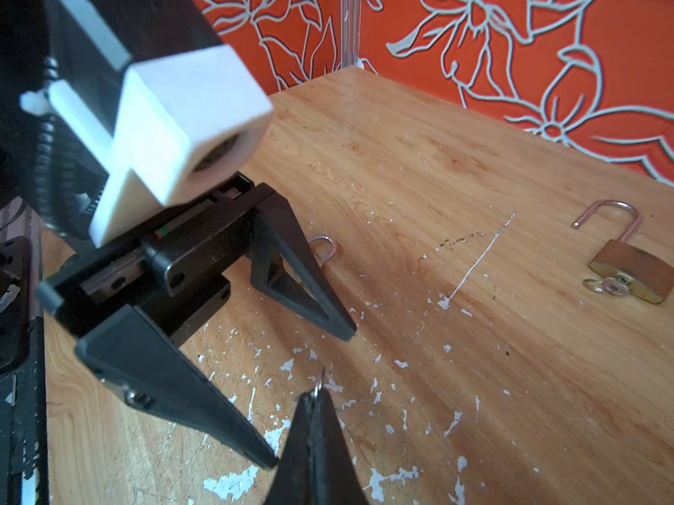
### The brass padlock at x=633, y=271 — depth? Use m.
0.301

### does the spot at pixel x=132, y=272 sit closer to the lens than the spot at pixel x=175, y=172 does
No

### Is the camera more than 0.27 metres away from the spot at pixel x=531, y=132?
Yes

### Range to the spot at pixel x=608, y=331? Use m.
0.280

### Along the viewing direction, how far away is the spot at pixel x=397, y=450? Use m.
0.219

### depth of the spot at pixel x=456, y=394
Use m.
0.244

